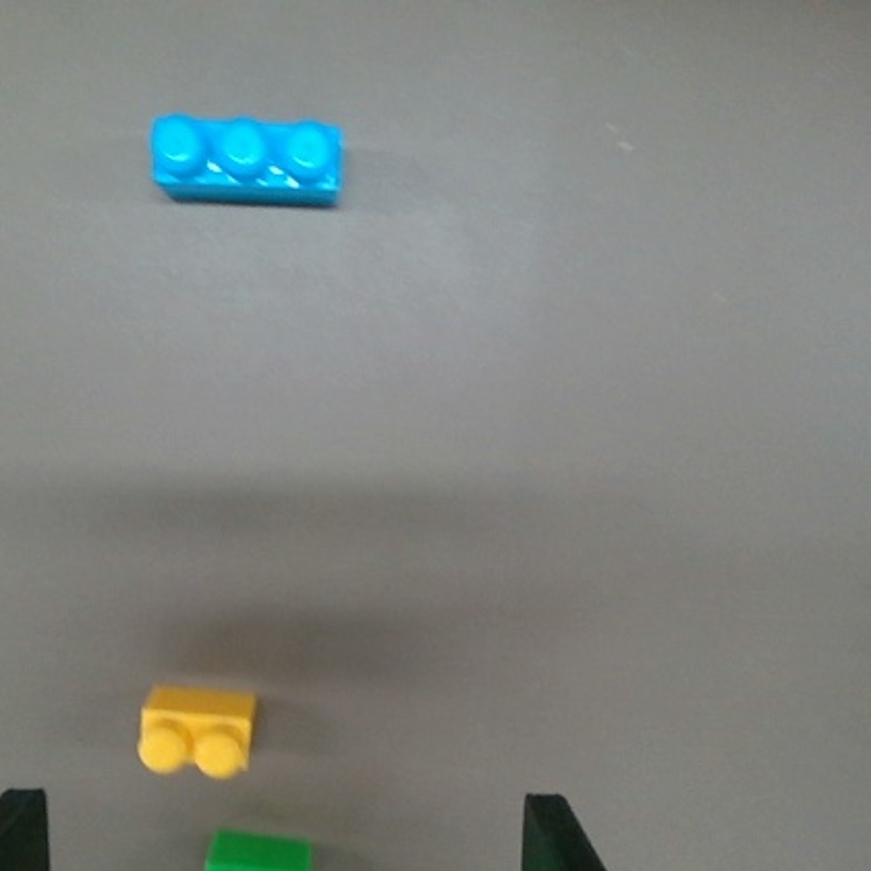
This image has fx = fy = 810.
Which lateral direction should the yellow block at (189, 724) be displaced in so that it is horizontally centred in the frame, the camera remaining stationary?
=> right
If we drive the gripper forward 61 cm, do the fingertips stop short of the point where they'd be even with the yellow block at (189, 724)?
=> nope
